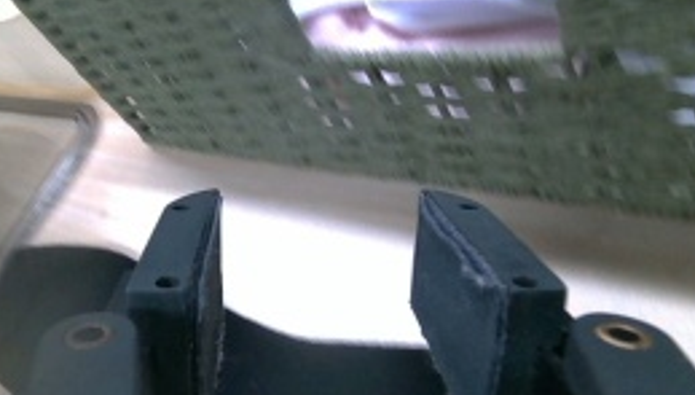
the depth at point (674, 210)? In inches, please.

7.8

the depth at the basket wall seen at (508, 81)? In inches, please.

7.0

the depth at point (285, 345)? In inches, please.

8.8

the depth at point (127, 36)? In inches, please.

9.3

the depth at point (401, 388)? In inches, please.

7.8

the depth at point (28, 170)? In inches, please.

14.1

